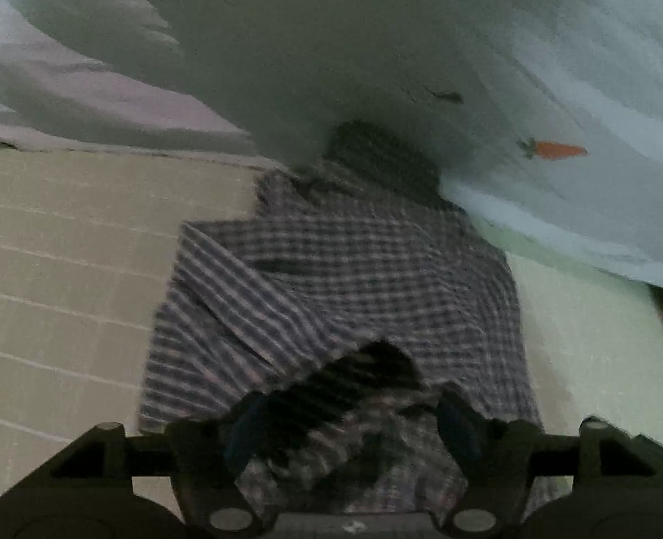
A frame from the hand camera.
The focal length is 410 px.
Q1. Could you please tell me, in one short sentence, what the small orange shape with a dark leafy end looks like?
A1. It looks like a carrot printed on the pale fabric.

Q2. How much farther from the camera is the surface at (161, 156) than the pale quilted mat located at (33, 288)? In centimetres, please.
A2. 14.1 centimeters

Q3. At what distance from the camera does the checked shirt located at (331, 277) appear? In centimetres, please.
A3. 31.7 centimeters

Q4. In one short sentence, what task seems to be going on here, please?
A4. A gripper seems to be handling or folding a garment on a padded surface.

Q5. Does the surface at (538, 115) sit beyond the 51 centimeters mark from the camera?
A5. no

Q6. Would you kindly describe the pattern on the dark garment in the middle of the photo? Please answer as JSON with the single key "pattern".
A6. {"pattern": "checked"}

